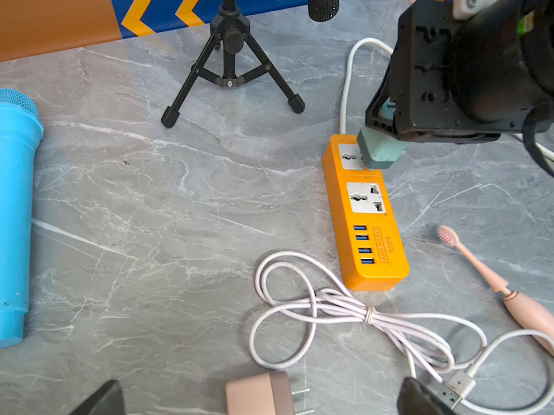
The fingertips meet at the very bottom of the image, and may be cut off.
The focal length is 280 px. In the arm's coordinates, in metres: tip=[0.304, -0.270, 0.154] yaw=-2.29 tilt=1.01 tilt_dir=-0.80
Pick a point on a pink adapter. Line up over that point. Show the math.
Pink adapter: pixel (261, 411)
Where the gripper would land: (243, 402)
Offset right in the image ≈ 0.012 m
Offset up in the image ≈ -0.005 m
Image right, in the arm's axes = (cos(yaw), sin(yaw)) = (cos(-2.29), sin(-2.29)) = (-0.659, -0.752)
Image up, in the arm's axes = (-sin(yaw), cos(yaw)) = (0.752, -0.659)
Move = offset right × image right + offset up × image up = 0.012 × (-0.659, -0.752) + (-0.005) × (0.752, -0.659) = (-0.012, -0.006) m
Target = tip + move = (0.304, -0.270) + (-0.012, -0.006) = (0.292, -0.276) m
Length of the move = √((-0.012)² + (-0.006)²) = 0.013 m
Lined up already (within 0.02 m)? 0.013 < 0.02, so yes
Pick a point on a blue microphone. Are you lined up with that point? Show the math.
Blue microphone: pixel (4, 213)
Where the gripper would land: (243, 402)
Offset right in the image ≈ -0.200 m
Offset up in the image ≈ 0.127 m
Image right, in the arm's axes = (cos(yaw), sin(yaw)) = (cos(-2.29), sin(-2.29)) = (-0.659, -0.752)
Image up, in the arm's axes = (-sin(yaw), cos(yaw)) = (0.752, -0.659)
Move = offset right × image right + offset up × image up = -0.200 × (-0.659, -0.752) + 0.127 × (0.752, -0.659) = (0.227, 0.067) m
Target = tip + move = (0.304, -0.270) + (0.227, 0.067) = (0.531, -0.203) m
Length of the move = √(0.227² + 0.067²) = 0.237 m
Lined up (within 0.02 m)? 0.237 ≥ 0.02, so no
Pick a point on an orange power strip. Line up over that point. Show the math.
Orange power strip: pixel (352, 275)
Where the gripper would land: (243, 402)
Offset right in the image ≈ 0.095 m
Offset up in the image ≈ 0.092 m
Image right, in the arm's axes = (cos(yaw), sin(yaw)) = (cos(-2.29), sin(-2.29)) = (-0.659, -0.752)
Image up, in the arm's axes = (-sin(yaw), cos(yaw)) = (0.752, -0.659)
Move = offset right × image right + offset up × image up = 0.095 × (-0.659, -0.752) + 0.092 × (0.752, -0.659) = (0.007, -0.132) m
Target = tip + move = (0.304, -0.270) + (0.007, -0.132) = (0.311, -0.402) m
Length of the move = √(0.007² + (-0.132)²) = 0.132 m
Lined up already (within 0.02 m)? 0.132 ≥ 0.02, so no
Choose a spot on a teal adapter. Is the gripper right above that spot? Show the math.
Teal adapter: pixel (379, 150)
Where the gripper would land: (243, 402)
Offset right in the image ≈ 0.113 m
Offset up in the image ≈ 0.182 m
Image right, in the arm's axes = (cos(yaw), sin(yaw)) = (cos(-2.29), sin(-2.29)) = (-0.659, -0.752)
Image up, in the arm's axes = (-sin(yaw), cos(yaw)) = (0.752, -0.659)
Move = offset right × image right + offset up × image up = 0.113 × (-0.659, -0.752) + 0.182 × (0.752, -0.659) = (0.062, -0.205) m
Target = tip + move = (0.304, -0.270) + (0.062, -0.205) = (0.366, -0.475) m
Length of the move = √(0.062² + (-0.205)²) = 0.214 m
Lined up (within 0.02 m)? 0.214 ≥ 0.02, so no
